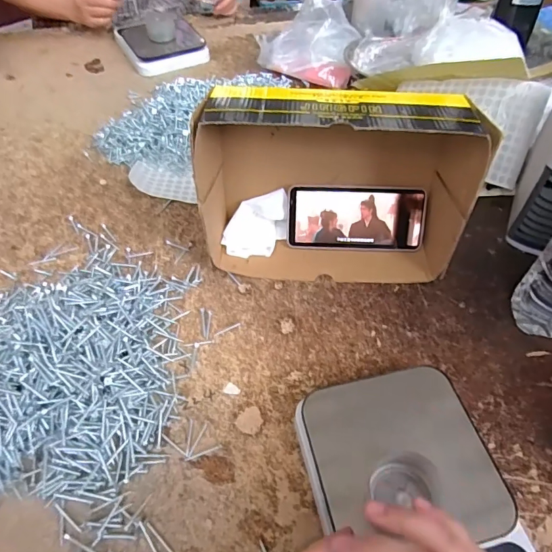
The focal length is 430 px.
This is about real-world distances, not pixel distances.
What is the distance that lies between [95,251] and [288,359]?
0.914 feet

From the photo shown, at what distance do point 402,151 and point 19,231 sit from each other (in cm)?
49.4

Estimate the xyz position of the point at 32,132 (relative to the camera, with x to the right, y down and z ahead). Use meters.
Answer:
(-0.406, -0.239, 0.706)

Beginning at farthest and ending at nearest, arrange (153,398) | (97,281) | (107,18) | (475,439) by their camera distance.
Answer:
(107,18) → (97,281) → (153,398) → (475,439)

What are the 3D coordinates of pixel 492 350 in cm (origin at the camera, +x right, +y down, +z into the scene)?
(23.0, 7.8, 45.5)

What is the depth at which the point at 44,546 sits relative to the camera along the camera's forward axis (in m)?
0.336

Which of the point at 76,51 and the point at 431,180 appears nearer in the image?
the point at 431,180

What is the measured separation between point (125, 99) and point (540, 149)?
0.681 metres

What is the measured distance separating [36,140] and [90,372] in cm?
48.2

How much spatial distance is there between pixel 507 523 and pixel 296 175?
0.390 metres

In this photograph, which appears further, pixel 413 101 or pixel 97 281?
pixel 97 281

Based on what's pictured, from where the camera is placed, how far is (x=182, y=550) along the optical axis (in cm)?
33.9

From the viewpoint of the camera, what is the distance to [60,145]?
0.680 metres

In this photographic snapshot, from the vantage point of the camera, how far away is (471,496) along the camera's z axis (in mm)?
324

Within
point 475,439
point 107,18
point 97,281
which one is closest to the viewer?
point 475,439

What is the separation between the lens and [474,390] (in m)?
0.427

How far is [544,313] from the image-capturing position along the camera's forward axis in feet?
1.523

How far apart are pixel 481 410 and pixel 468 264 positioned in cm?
19.0

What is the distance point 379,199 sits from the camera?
1.684 feet

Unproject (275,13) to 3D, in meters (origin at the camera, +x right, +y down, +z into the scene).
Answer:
(-0.001, -0.636, 1.021)

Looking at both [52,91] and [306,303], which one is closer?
[306,303]

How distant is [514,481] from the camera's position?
0.374 m

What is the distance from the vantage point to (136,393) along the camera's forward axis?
0.404 metres
